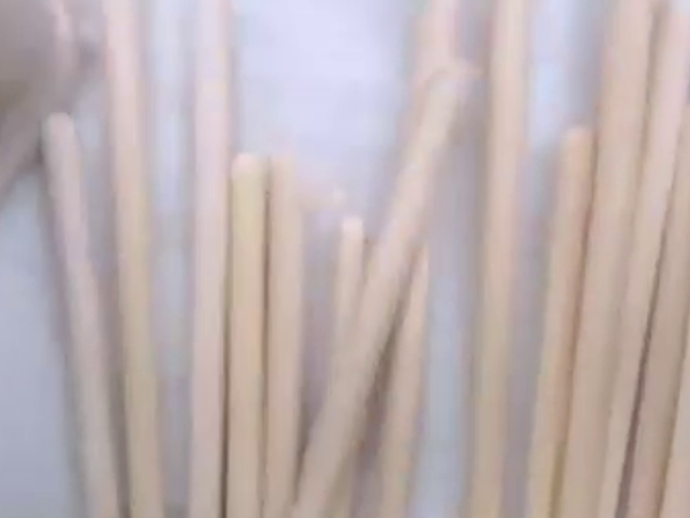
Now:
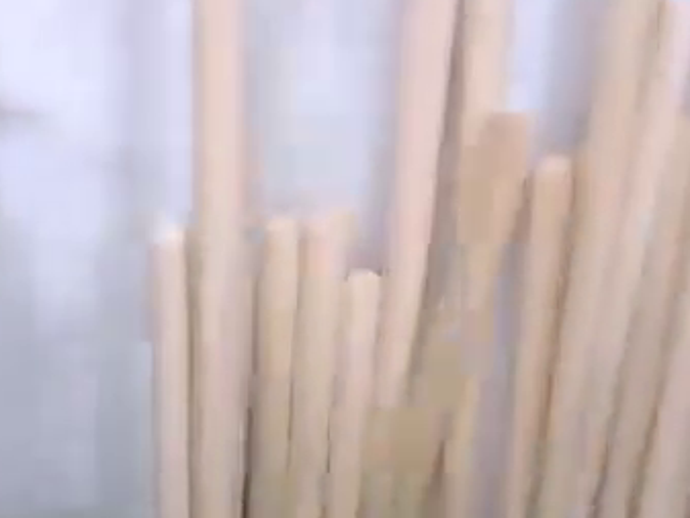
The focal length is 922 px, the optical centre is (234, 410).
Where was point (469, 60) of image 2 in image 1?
[486, 44]
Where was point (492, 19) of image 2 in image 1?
[508, 14]
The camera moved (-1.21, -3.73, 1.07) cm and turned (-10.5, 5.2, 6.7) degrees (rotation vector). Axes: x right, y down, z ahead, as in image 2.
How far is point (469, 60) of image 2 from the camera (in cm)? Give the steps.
In image 1: (486, 44)
Lens distortion: small
With the camera's turn undone = (486, 44) rotated by (10.5, -5.2, -6.7) degrees = (360, -185)
Parallax in y = -185 − 60 = -245 px
Pixels from centre = -185 − 410 = -595 px
Depth = (focal length × move down − pixels from centre × move ahead) ÷ parallax = (922 × (-3.73) − (-595) × 1.07) ÷ (-245) = (-3439.06 − (-636.65)) ÷ (-245) = -2802.41 ÷ (-245) = 11.4 cm
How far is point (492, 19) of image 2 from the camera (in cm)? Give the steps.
In image 1: (508, 14)
Lens distortion: small
With the camera's turn undone = (508, 14) rotated by (10.5, -5.2, -6.7) degrees = (381, -222)
Parallax in y = -222 − 19 = -241 px
Pixels from centre = -222 − 410 = -632 px
Depth = (focal length × move down − pixels from centre × move ahead) ÷ parallax = (922 × (-3.73) − (-632) × 1.07) ÷ (-241) = (-3439.06 − (-676.24)) ÷ (-241) = -2762.82 ÷ (-241) = 11.5 cm
